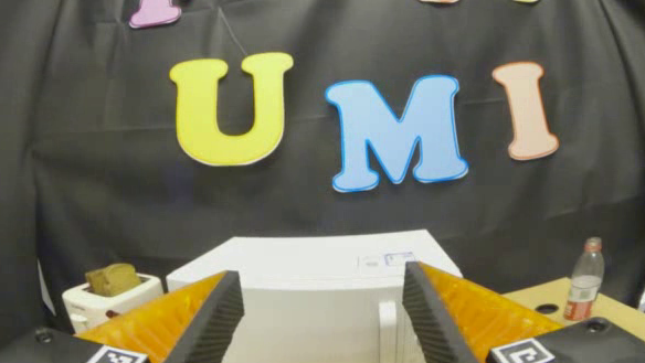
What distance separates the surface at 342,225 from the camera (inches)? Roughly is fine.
37 in
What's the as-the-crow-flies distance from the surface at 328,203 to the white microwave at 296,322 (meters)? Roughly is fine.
0.49 m
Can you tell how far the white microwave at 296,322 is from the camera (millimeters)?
489 mm
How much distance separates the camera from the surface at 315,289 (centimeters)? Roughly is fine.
48 cm
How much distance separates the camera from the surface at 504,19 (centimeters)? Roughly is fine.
90 cm
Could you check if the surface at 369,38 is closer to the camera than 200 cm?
Yes
